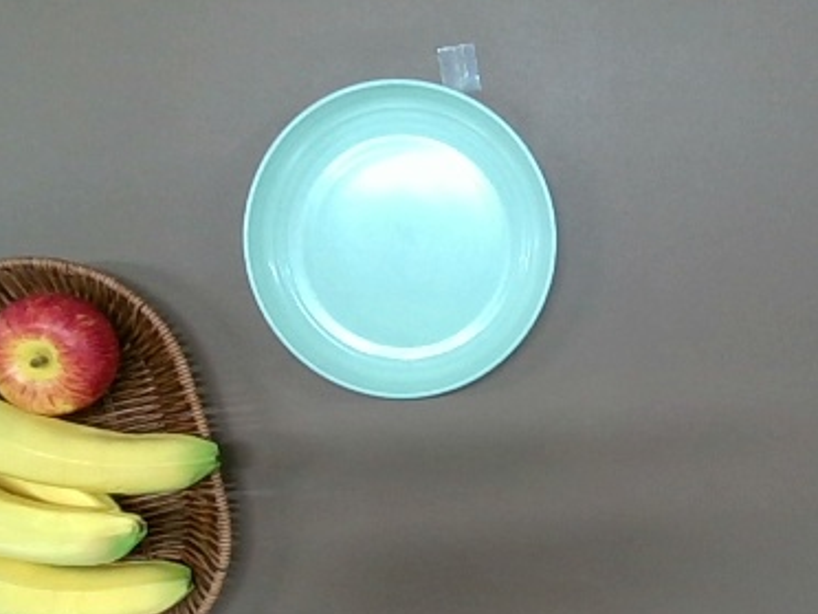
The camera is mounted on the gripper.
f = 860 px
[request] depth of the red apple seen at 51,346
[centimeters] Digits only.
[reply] 50.9
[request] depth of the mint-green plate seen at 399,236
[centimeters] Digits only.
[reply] 55.1
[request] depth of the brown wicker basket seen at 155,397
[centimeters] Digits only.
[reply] 56.6
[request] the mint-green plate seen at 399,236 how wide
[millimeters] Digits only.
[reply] 197
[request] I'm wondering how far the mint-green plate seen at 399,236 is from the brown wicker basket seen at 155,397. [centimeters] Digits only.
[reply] 19.5
